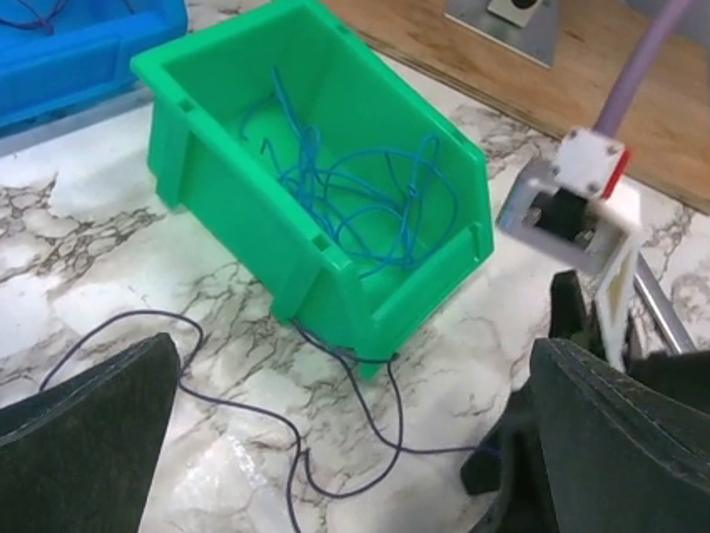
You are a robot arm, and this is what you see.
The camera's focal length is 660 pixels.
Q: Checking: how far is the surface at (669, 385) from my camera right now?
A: The depth is 210 mm.
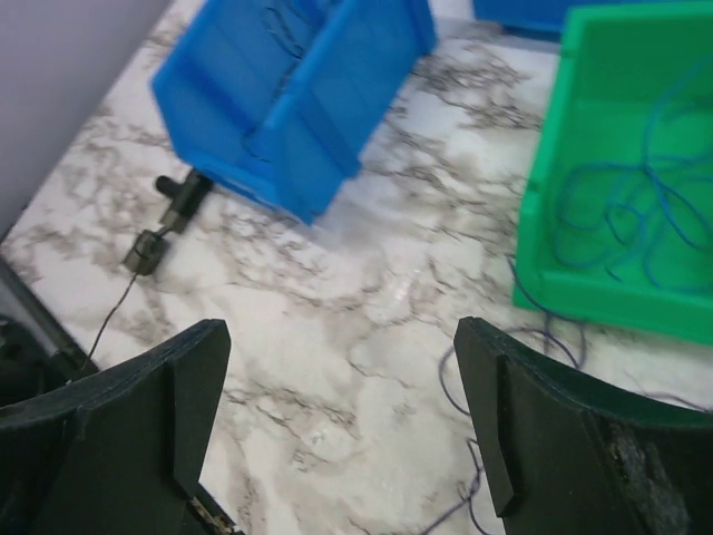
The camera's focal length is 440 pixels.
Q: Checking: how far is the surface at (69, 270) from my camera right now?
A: The depth is 495 mm.
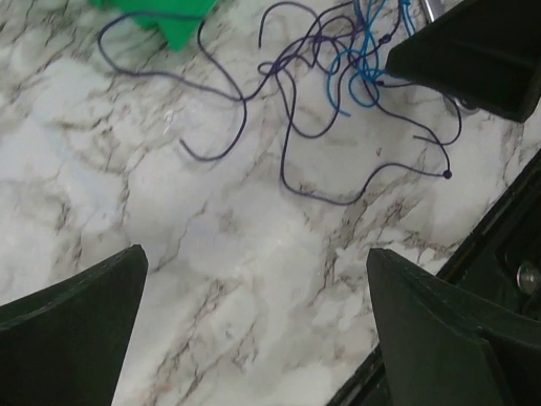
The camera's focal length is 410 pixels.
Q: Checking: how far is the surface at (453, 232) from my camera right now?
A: The depth is 335 mm.
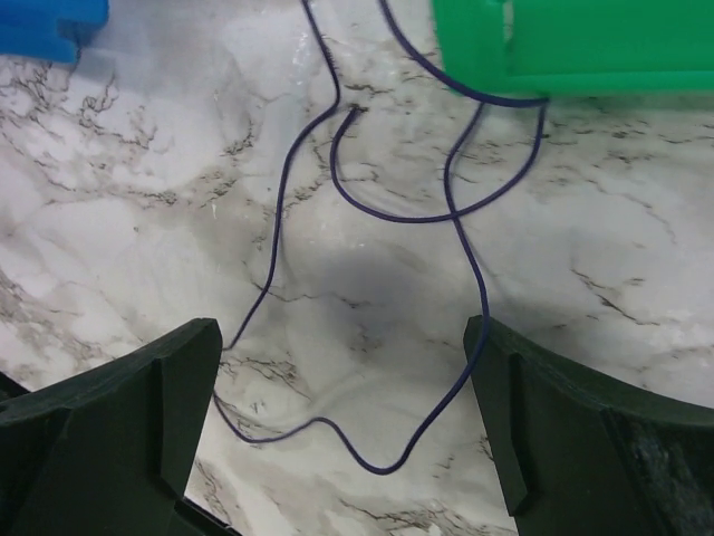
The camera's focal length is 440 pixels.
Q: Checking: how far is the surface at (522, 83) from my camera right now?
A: The depth is 98 mm.
